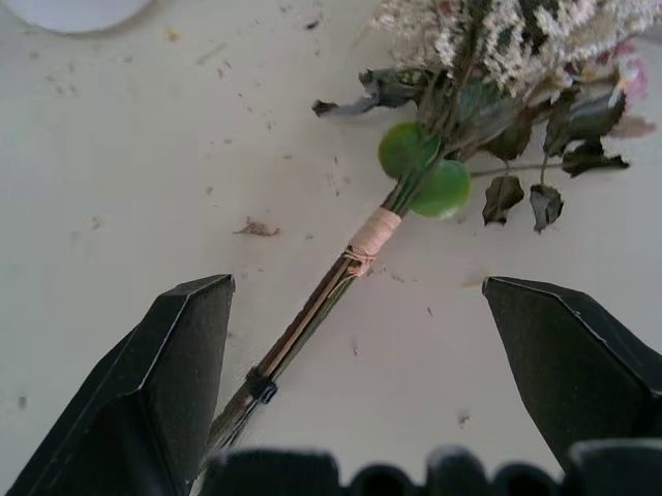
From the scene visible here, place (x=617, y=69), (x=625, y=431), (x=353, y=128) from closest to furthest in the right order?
(x=625, y=431)
(x=617, y=69)
(x=353, y=128)

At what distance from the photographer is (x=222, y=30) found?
0.228 m

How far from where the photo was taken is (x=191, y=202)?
19.6 cm

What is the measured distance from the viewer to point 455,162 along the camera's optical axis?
0.184 meters

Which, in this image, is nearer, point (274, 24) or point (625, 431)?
point (625, 431)

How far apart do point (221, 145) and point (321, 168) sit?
5.2 cm

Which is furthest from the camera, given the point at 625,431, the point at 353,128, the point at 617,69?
the point at 353,128

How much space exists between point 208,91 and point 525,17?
0.153m

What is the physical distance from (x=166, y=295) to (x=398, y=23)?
16.7 cm

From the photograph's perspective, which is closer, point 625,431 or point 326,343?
point 625,431

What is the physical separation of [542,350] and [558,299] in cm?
1.1

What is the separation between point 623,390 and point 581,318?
0.013 m

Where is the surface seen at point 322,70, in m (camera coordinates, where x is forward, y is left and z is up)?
(0.227, 0.002, 0.099)

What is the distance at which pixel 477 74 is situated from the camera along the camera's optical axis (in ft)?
0.561

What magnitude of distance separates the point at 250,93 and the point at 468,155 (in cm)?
11.7

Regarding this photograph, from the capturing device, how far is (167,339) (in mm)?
66

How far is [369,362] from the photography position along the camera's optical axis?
0.183 metres

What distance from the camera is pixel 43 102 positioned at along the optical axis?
0.201 m

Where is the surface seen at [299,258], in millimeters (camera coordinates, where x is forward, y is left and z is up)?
(194, 12, -6)

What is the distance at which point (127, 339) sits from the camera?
0.069 m

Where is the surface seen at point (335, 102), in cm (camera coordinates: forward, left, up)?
(22.2, -0.5, 7.9)

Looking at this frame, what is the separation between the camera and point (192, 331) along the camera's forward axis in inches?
2.99

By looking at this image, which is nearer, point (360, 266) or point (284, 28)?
point (360, 266)
